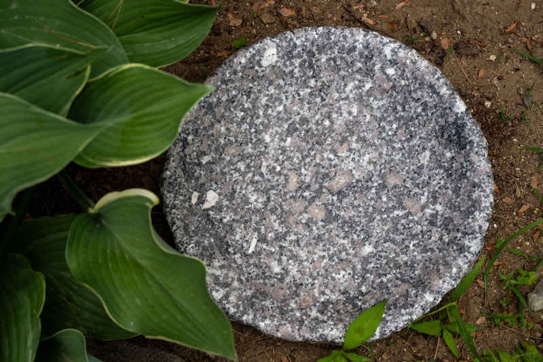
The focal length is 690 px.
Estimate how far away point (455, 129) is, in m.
0.815
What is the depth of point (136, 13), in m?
0.712
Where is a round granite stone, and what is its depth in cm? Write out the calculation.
Pixel: (328, 185)
Endpoints: (162, 190), (491, 176)
Apparent size = √((491 - 162)² + (190 - 176)²) = 329 px
Actual size ≈ 39.2 cm
Distance = focal length × actual size / apparent size = 690 × 39.2 / 329 = 82.2 cm
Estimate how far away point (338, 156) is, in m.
0.818
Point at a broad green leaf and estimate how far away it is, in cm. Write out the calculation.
Pixel: (144, 276)
Endpoints: (85, 214), (233, 358)
Apparent size = √((233 - 85)² + (358 - 214)²) = 206 px
Actual size ≈ 19.8 cm
Distance = focal length × actual size / apparent size = 690 × 19.8 / 206 = 66.3 cm
